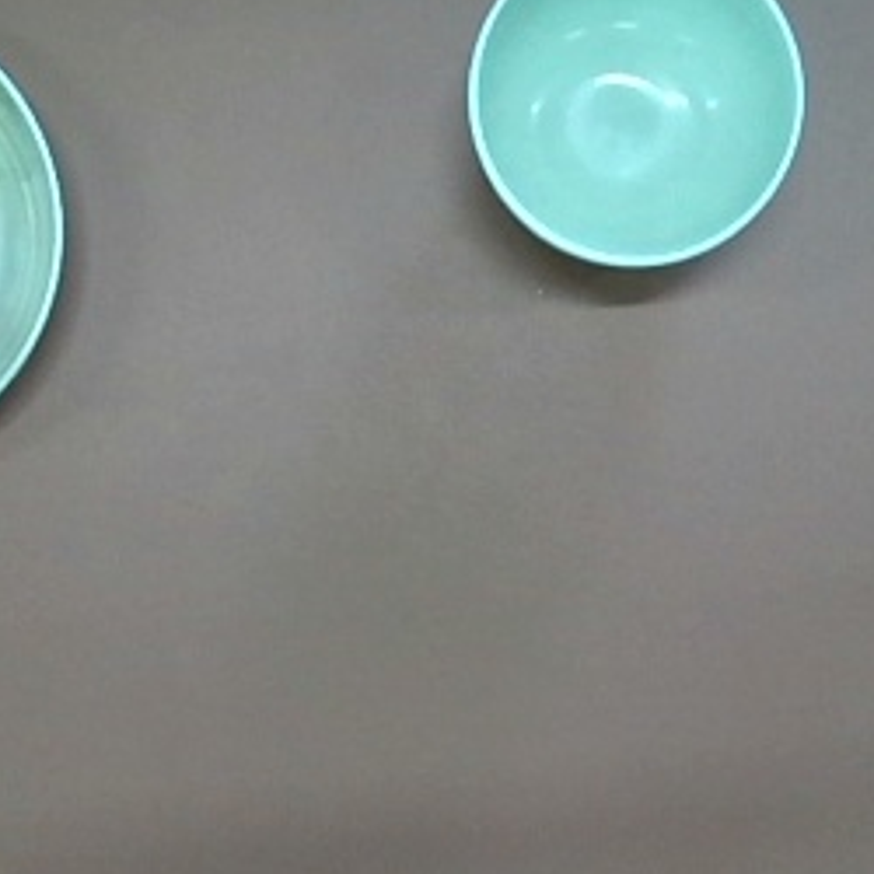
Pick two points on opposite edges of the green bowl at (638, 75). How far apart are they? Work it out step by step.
True size ≈ 13.5 cm
Opposite edges: (470, 97), (802, 97)
Apparent size = 802 - 470 = 332 px
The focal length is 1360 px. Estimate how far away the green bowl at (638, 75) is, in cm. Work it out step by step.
Distance from the camera = focal length · true size / apparent size = 1360 · 13.5 / 332 = 55.3 cm
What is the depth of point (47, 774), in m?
0.614
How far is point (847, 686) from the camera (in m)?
0.609
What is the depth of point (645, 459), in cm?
60.3
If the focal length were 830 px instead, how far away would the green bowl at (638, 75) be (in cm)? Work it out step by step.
Distance from the camera = focal length · true size / apparent size = 830 · 13.5 / 332 = 33.8 cm
